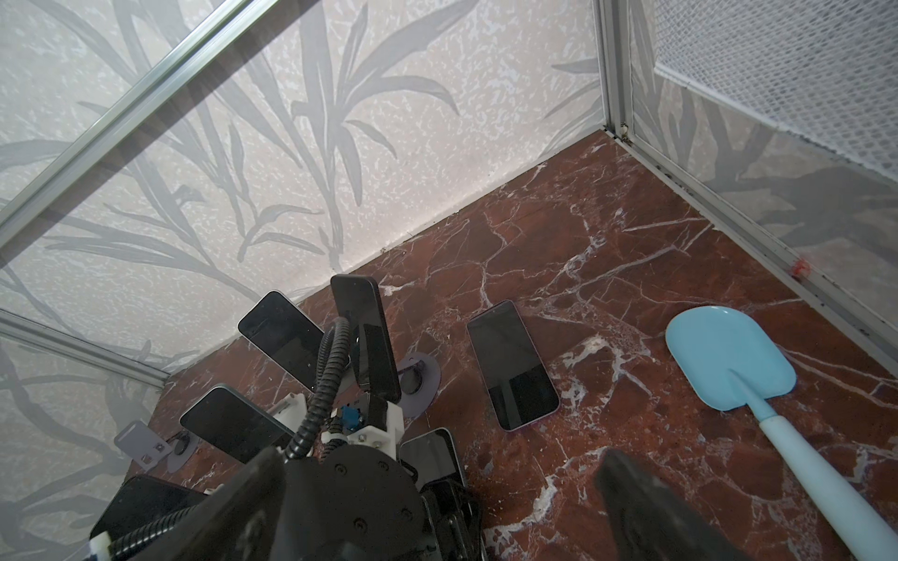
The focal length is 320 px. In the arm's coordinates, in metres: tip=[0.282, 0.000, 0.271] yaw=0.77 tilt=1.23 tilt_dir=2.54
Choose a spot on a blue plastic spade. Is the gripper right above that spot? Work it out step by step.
Blue plastic spade: pixel (737, 370)
Going straight down, the gripper lands at: (588, 536)
Offset right in the picture ≈ 0.153 m
Offset up in the picture ≈ 0.102 m
Picture right, in the arm's axes = (cos(yaw), sin(yaw)) = (cos(0.77), sin(0.77)) = (0.718, 0.696)
Picture up, in the arm's axes = (-sin(yaw), cos(yaw)) = (-0.696, 0.718)
Move = offset right × picture right + offset up × picture up = 0.153 × (0.718, 0.696) + 0.102 × (-0.696, 0.718) = (0.039, 0.180) m
Goal = tip + move = (0.282, 0.000) + (0.039, 0.180) = (0.321, 0.180) m
Length of the move = √(0.039² + 0.180²) = 0.184 m
Lined up (within 0.02 m)? 0.184 ≥ 0.02, so no
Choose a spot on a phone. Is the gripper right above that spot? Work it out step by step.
Phone: pixel (525, 400)
Going straight down, the gripper lands at: (588, 536)
Offset right in the picture ≈ -0.032 m
Offset up in the picture ≈ 0.113 m
Picture right, in the arm's axes = (cos(yaw), sin(yaw)) = (cos(0.77), sin(0.77)) = (0.718, 0.696)
Picture up, in the arm's axes = (-sin(yaw), cos(yaw)) = (-0.696, 0.718)
Move = offset right × picture right + offset up × picture up = -0.032 × (0.718, 0.696) + 0.113 × (-0.696, 0.718) = (-0.102, 0.059) m
Goal = tip + move = (0.282, 0.000) + (-0.102, 0.059) = (0.180, 0.059) m
Length of the move = √((-0.102)² + 0.059²) = 0.118 m
Lined up (within 0.02 m)? 0.118 ≥ 0.02, so no
